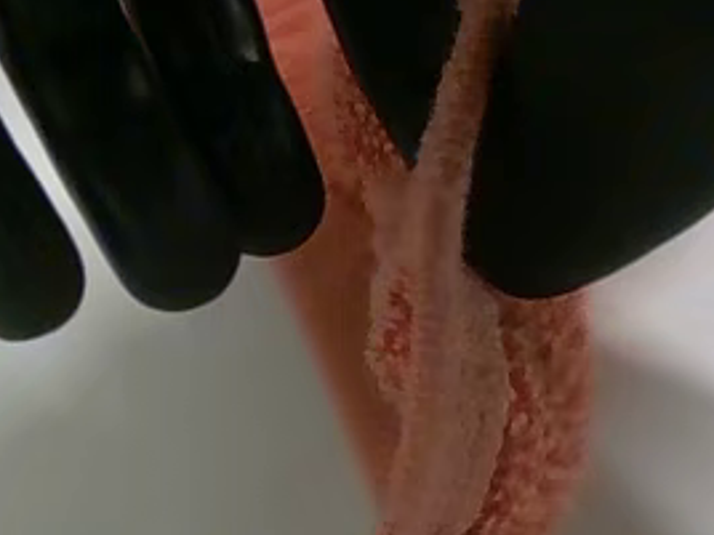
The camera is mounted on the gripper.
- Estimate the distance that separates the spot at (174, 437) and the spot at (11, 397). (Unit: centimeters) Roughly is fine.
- 4 centimeters
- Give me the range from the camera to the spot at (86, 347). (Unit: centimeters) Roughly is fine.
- 17 centimeters
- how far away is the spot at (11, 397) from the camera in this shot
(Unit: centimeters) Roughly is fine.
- 17 centimeters
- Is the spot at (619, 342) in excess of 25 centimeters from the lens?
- no
